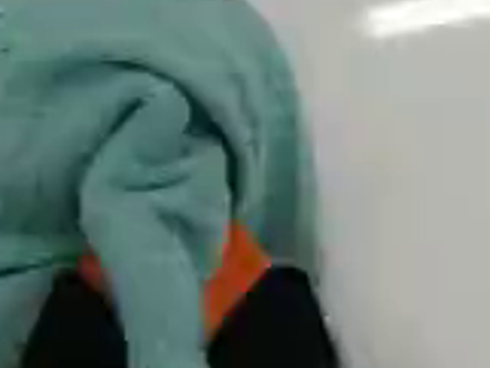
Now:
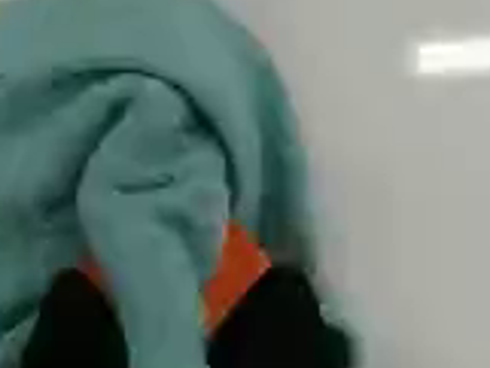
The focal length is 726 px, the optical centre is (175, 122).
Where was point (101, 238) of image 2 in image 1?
moved
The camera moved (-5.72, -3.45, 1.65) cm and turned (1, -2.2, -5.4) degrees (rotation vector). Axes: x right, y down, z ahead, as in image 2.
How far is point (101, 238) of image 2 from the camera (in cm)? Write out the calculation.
Match in image 1: it moved, so can't triangulate
Depth by eye ~ 16.1 cm
